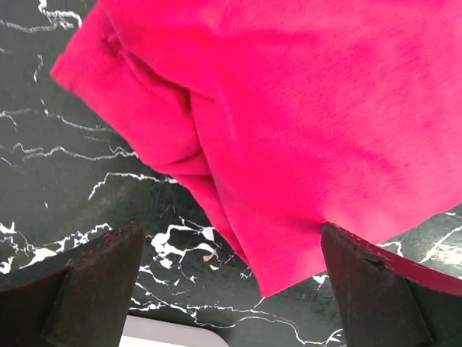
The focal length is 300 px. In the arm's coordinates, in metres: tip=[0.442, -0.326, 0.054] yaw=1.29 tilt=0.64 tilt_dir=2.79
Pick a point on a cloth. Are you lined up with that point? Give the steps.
Cloth: pixel (300, 114)
Where the gripper would land if it went straight down: (233, 225)
Error right in the image ≈ 0.029 m
Error up in the image ≈ 0.055 m
Image right, in the arm's axes = (cos(yaw), sin(yaw)) = (cos(1.29), sin(1.29)) = (0.277, 0.961)
Image up, in the arm's axes = (-sin(yaw), cos(yaw)) = (-0.961, 0.277)
Move = error right * image right + error up * image up = 0.029 * (0.277, 0.961) + 0.055 * (-0.961, 0.277) = (-0.045, 0.043) m
New position = tip + move = (0.442, -0.326) + (-0.045, 0.043) = (0.397, -0.283) m
Length of the move = sqrt((-0.045)^2 + 0.043^2) = 0.062 m
Lined up (within 0.02 m)? 0.062 >= 0.02, so no
